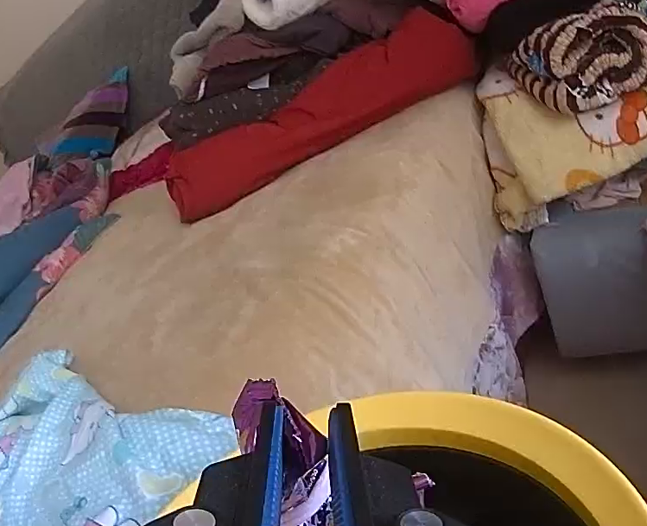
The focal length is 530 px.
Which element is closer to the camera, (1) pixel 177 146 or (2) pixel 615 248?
(2) pixel 615 248

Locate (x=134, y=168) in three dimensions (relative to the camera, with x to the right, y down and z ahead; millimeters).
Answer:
(-515, -262, 1374)

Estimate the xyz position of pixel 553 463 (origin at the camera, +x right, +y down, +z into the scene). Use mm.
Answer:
(91, 77, 184)

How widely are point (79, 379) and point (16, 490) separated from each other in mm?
149

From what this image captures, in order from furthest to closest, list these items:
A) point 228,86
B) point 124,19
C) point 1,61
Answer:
1. point 1,61
2. point 124,19
3. point 228,86

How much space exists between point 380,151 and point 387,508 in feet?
1.893

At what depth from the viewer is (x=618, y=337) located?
2.100ft

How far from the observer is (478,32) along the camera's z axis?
2.260 feet

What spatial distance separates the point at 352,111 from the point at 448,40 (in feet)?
0.571

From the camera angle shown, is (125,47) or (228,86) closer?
(228,86)

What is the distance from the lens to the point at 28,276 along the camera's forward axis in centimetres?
100.6

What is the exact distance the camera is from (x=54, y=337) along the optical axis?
755 mm

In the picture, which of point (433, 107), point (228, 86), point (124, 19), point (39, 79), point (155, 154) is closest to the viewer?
point (433, 107)

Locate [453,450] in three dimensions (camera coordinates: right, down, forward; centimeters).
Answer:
(6.1, 8.6, 23.0)

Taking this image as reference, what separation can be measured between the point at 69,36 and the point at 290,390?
1790 millimetres

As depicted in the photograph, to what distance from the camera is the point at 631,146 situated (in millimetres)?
556

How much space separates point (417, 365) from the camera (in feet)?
1.582

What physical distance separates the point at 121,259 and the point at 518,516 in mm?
813

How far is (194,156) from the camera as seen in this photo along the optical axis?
0.793 m

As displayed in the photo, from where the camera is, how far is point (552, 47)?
1.800 feet

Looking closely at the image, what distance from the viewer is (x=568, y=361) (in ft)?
2.366

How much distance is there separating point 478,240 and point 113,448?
511 millimetres

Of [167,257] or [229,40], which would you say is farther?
[229,40]
